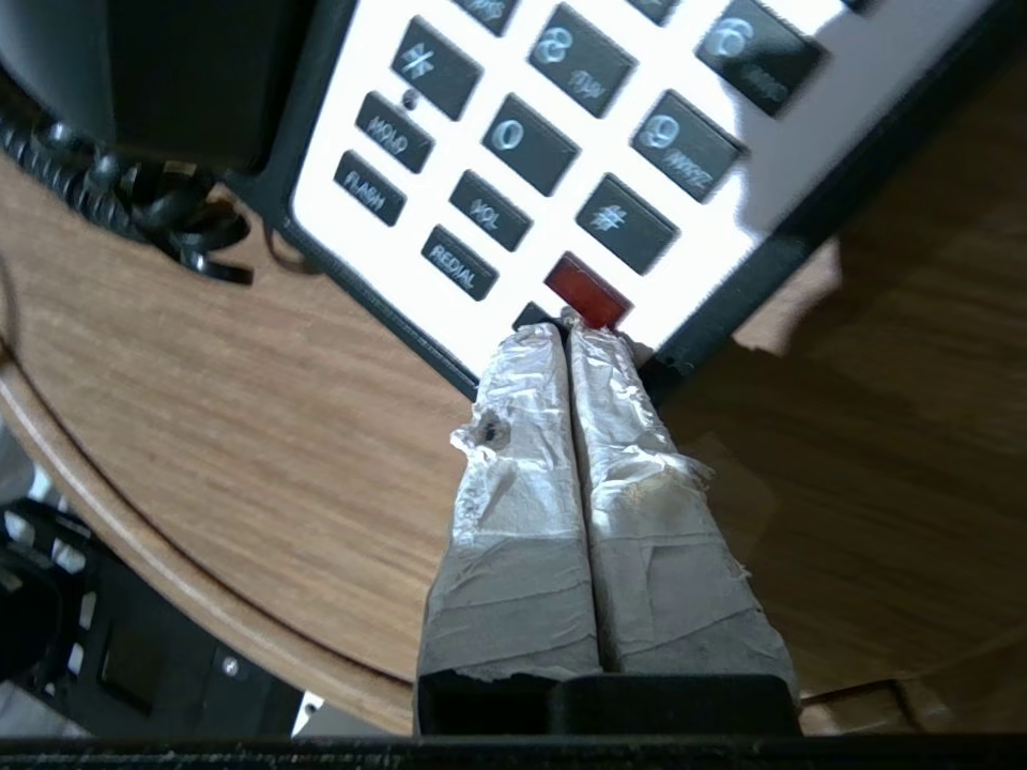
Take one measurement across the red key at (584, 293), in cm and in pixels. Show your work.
Physical size ≈ 1.5 cm
Opposite edges: (553, 268), (619, 322)
Size in pixels = √((619 - 553)² + (322 - 268)²) = 85 px
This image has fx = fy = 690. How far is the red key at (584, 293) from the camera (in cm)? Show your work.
Depth = focal length × physical size / size in pixels = 690 × 1.5 / 85 = 12.2 cm
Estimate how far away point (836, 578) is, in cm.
15.4
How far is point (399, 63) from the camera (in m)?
0.11
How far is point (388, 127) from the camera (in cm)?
12.0
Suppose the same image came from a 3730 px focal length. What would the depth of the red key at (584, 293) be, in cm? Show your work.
Depth = focal length × physical size / size in pixels = 3730 × 1.5 / 85 = 65.8 cm
